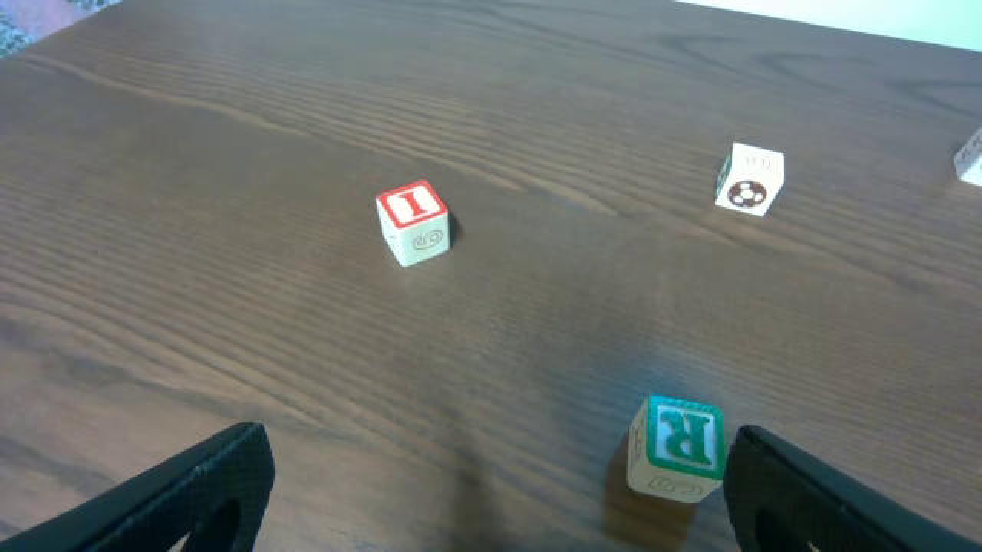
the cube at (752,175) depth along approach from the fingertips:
22 cm
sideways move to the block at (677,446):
7 cm right
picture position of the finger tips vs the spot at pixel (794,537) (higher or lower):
Higher
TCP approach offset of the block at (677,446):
7 cm
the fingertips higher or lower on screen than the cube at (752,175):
Lower
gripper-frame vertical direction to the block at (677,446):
Down
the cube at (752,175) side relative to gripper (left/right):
Right
